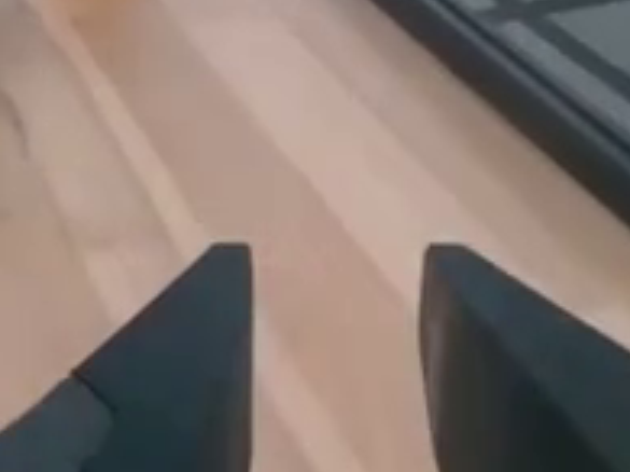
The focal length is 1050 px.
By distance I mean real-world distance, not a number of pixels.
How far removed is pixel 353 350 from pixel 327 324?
13mm

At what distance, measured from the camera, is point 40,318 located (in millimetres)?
325

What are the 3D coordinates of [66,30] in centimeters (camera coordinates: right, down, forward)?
(-11.1, -9.2, 45.7)

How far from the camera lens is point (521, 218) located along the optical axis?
39.2cm

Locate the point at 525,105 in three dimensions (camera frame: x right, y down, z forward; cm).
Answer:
(8.5, -5.4, 43.3)

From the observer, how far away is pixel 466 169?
411mm

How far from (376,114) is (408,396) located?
0.149m

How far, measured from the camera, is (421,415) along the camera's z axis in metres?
0.315

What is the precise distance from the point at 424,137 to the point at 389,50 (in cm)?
6.7

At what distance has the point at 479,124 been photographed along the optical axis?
436mm

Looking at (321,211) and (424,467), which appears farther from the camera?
(321,211)

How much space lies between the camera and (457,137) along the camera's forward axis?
1.405 ft

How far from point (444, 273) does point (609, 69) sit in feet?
7.446

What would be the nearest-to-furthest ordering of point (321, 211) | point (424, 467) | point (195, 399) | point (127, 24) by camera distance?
1. point (195, 399)
2. point (424, 467)
3. point (321, 211)
4. point (127, 24)

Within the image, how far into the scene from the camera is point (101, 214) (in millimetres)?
366

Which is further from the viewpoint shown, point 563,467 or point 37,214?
point 37,214

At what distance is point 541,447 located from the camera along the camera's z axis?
0.077 m

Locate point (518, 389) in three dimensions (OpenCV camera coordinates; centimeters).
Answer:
(1.5, 1.1, 8.0)

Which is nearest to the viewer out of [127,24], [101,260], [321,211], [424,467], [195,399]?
[195,399]

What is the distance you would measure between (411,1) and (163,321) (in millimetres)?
426

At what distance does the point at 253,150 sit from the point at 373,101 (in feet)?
0.211

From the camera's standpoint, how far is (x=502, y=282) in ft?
0.313
